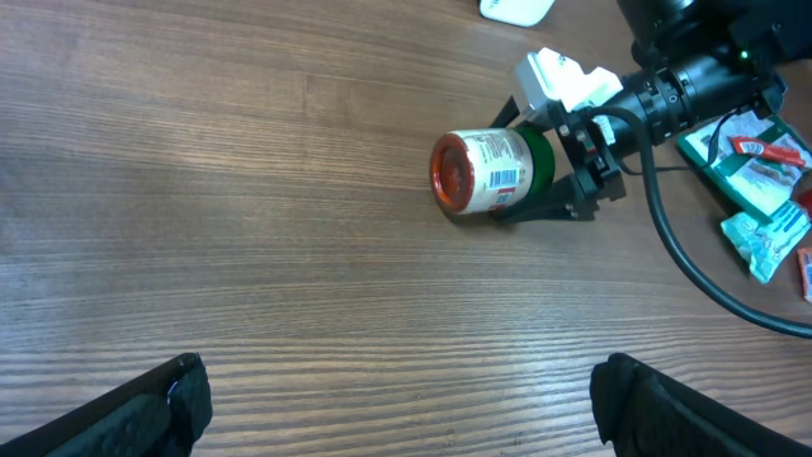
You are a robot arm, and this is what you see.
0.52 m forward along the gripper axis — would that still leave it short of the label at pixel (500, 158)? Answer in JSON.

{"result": false}

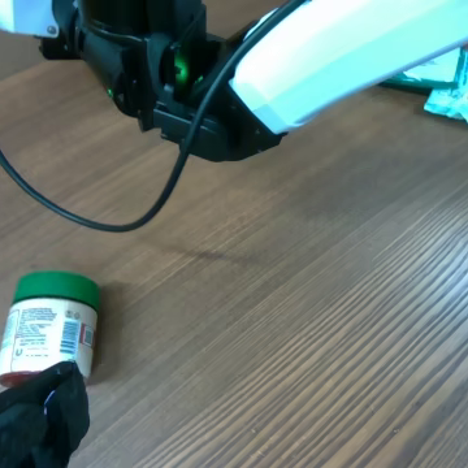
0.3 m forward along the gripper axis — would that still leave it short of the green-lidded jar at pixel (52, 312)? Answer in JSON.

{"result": false}

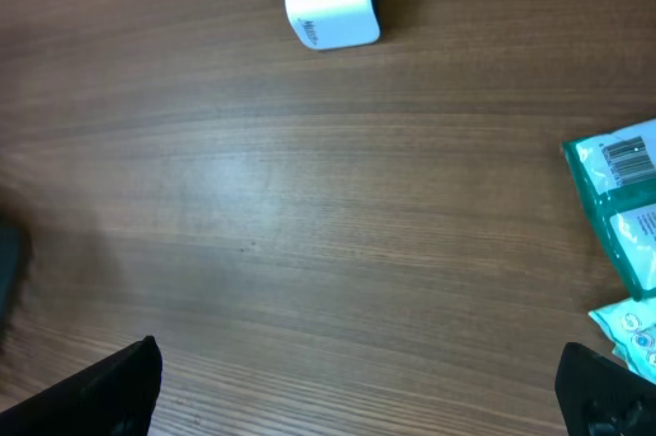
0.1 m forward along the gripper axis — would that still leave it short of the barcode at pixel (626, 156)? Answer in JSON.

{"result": true}

